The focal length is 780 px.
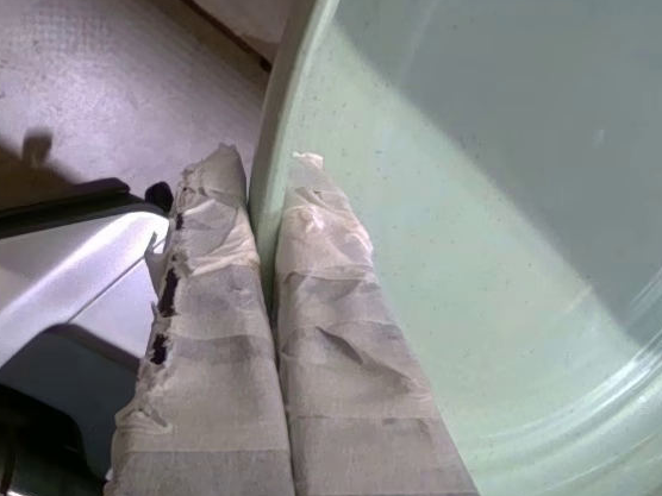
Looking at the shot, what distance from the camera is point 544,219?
0.192 m

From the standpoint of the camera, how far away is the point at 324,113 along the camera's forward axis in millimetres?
146

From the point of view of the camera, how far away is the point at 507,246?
188 mm

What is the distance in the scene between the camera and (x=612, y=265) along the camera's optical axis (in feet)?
0.679

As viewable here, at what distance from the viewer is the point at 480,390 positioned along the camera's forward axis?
0.193 metres

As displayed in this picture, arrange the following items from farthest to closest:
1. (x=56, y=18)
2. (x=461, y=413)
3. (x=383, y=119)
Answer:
1. (x=56, y=18)
2. (x=461, y=413)
3. (x=383, y=119)

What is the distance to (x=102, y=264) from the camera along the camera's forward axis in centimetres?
46.9

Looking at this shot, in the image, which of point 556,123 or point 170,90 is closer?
point 556,123

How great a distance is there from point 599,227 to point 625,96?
3.2 centimetres

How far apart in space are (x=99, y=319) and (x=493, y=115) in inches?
14.10

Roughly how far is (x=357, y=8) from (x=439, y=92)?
0.029 m

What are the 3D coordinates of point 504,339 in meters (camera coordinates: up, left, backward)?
(-0.022, -0.040, -0.195)

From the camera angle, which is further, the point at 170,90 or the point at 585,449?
the point at 170,90

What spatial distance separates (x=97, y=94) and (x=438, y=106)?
22.95 inches

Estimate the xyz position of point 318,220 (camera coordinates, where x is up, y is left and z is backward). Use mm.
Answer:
(4, 2, -121)

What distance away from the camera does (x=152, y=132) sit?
726mm

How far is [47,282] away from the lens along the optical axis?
45.0 cm

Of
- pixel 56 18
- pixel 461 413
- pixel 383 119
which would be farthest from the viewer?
pixel 56 18

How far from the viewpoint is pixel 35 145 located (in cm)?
66.4

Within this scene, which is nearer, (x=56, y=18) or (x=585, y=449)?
(x=585, y=449)

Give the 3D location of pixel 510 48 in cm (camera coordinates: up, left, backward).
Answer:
(4.1, -3.6, -16.7)

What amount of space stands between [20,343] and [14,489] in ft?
0.485

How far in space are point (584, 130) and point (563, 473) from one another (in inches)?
3.24
